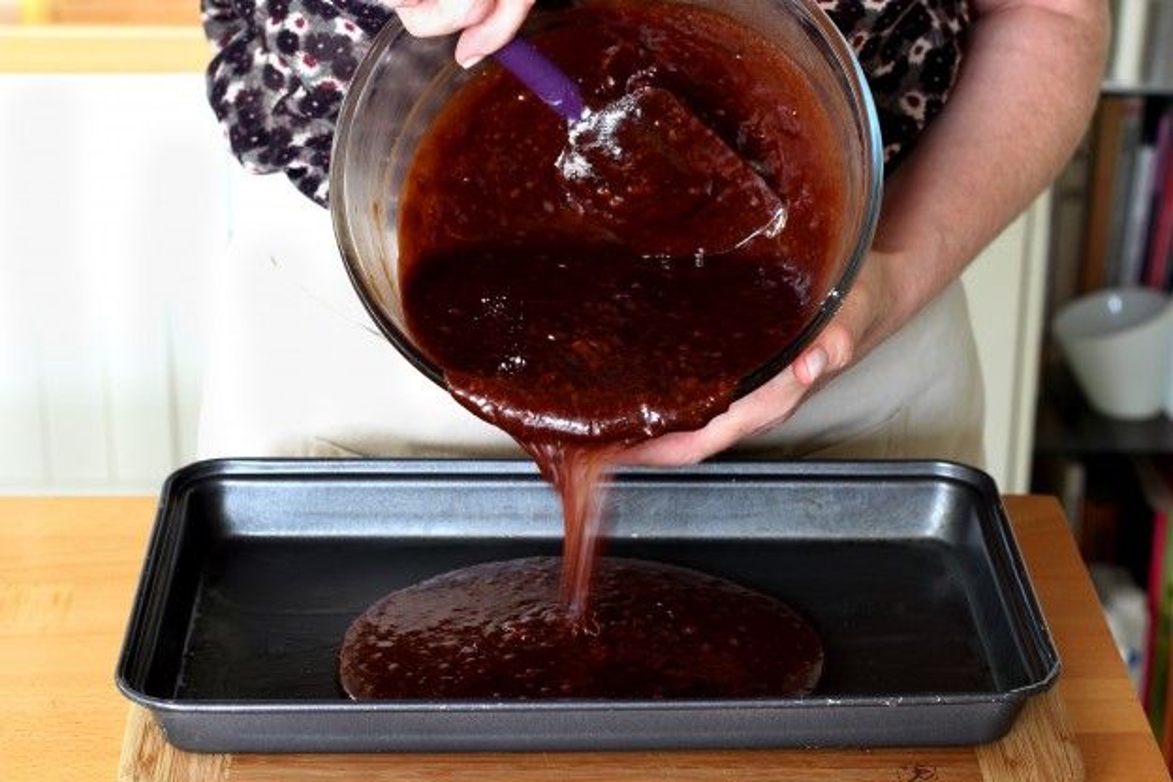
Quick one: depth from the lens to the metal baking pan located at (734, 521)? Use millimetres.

~1295 millimetres.

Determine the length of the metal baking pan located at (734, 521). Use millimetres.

~389 millimetres.

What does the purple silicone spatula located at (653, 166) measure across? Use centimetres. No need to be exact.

~6 centimetres.

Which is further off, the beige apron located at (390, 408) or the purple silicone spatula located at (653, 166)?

The beige apron.

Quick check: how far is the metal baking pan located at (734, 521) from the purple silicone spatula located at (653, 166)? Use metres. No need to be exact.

~0.20 metres.

